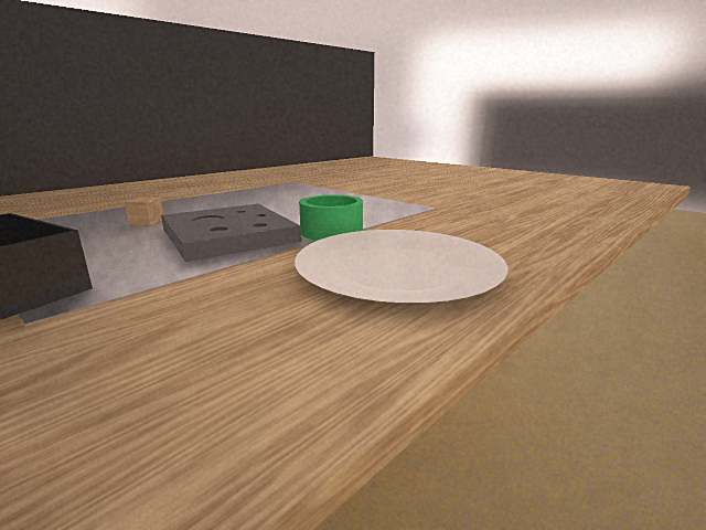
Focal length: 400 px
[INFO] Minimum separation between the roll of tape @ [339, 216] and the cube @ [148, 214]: 24.9 centimetres
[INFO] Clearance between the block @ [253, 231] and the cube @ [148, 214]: 3.9 centimetres
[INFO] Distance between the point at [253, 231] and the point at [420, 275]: 23.1 centimetres
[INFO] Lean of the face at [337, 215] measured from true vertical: 0 degrees
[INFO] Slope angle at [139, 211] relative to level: 90 degrees
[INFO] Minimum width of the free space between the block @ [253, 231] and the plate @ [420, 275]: 4.3 centimetres
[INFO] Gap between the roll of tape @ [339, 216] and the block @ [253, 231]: 1.3 centimetres
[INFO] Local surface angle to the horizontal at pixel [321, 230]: 90 degrees
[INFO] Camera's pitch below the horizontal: 21 degrees
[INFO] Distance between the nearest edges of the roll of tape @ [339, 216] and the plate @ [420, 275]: 0.7 centimetres
